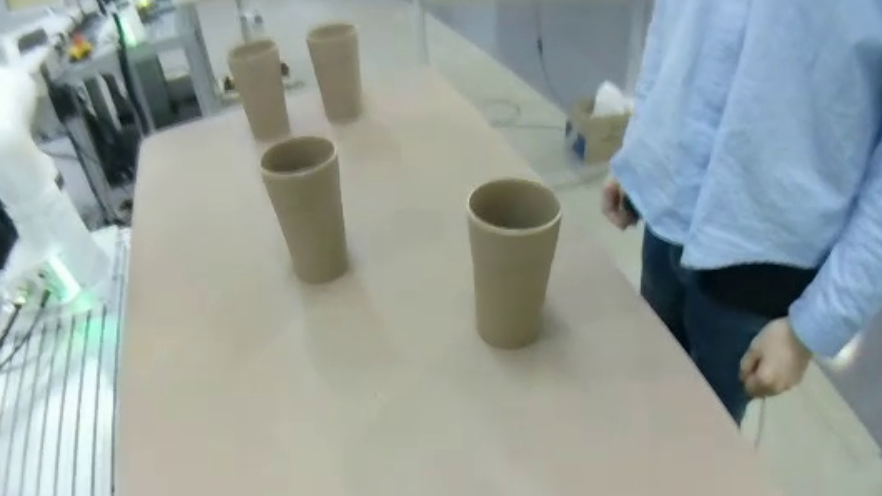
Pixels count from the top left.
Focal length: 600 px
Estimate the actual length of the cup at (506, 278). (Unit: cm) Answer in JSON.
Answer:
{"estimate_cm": 17.2}
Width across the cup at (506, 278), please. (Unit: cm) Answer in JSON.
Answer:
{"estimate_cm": 7.2}
